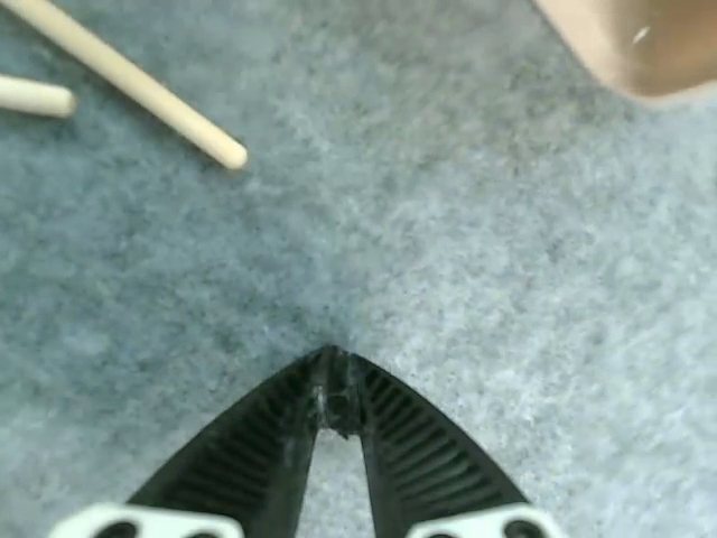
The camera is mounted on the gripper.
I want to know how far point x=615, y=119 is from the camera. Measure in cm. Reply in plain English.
That's 13.1 cm.

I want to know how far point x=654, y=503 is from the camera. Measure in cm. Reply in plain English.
Roughly 14.2 cm.

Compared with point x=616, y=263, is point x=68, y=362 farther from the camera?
No

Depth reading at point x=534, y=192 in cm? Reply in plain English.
The camera is 12.6 cm from point x=534, y=192.

